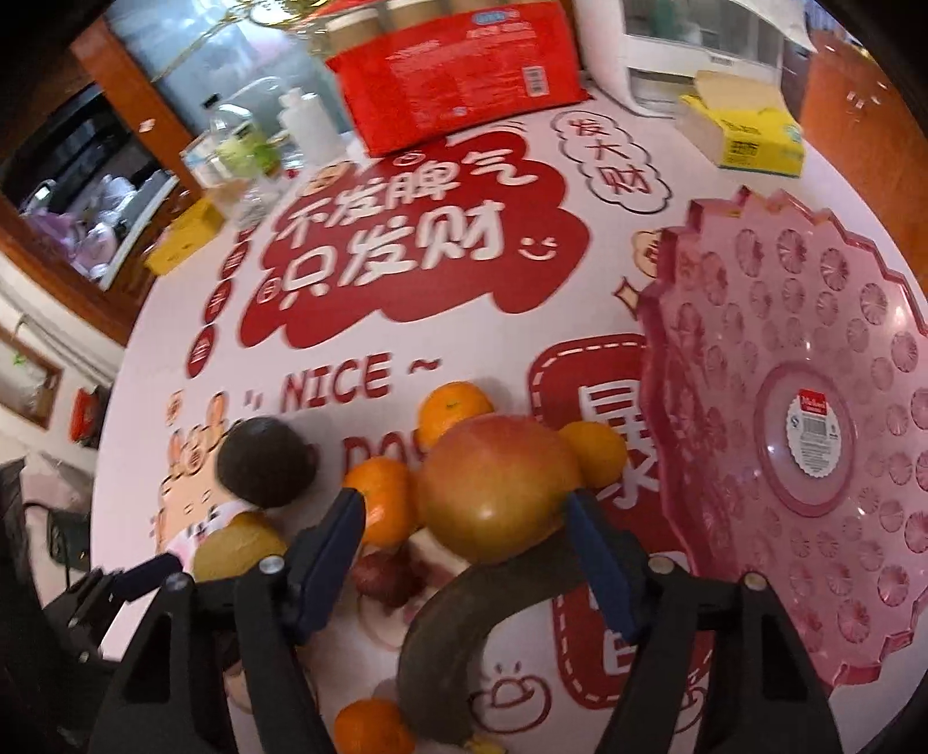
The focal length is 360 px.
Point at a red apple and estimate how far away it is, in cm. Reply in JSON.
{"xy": [497, 477], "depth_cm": 11.9}
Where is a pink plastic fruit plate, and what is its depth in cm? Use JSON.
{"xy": [761, 459], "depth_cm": 14.3}
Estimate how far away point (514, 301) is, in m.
0.221
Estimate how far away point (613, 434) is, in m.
0.153
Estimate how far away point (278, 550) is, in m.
0.146
